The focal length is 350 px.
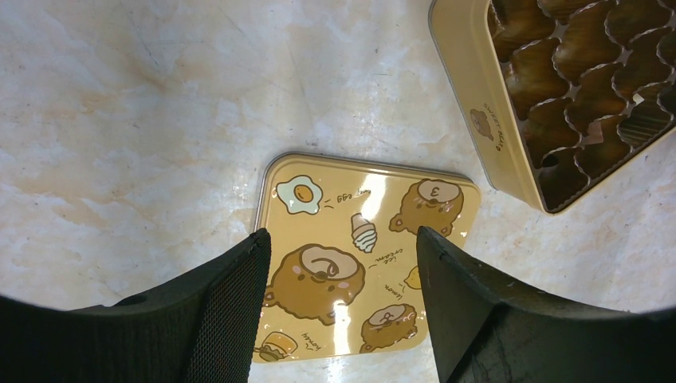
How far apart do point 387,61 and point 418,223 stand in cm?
12.9

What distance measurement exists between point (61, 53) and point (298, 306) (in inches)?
8.89

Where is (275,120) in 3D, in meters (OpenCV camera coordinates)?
(-0.046, -0.048, 0.231)

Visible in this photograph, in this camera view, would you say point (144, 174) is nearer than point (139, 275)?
Yes

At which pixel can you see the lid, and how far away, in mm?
(383, 211), 270 mm

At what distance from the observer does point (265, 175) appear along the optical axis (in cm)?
24.3

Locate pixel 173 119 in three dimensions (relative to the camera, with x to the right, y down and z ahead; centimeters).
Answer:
(-10.6, -4.5, 21.2)

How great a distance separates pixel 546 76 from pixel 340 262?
0.655 feet

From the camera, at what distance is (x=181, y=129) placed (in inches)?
8.49

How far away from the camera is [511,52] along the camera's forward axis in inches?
8.51

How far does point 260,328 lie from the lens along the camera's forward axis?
0.275 meters

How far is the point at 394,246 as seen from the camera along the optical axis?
0.943 feet

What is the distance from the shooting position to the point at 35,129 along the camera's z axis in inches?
7.56

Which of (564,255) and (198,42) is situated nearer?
(198,42)

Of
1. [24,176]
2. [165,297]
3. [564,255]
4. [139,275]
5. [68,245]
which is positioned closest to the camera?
[165,297]

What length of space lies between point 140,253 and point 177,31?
0.485 feet

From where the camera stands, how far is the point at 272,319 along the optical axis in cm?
27.6

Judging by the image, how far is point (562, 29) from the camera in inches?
8.25
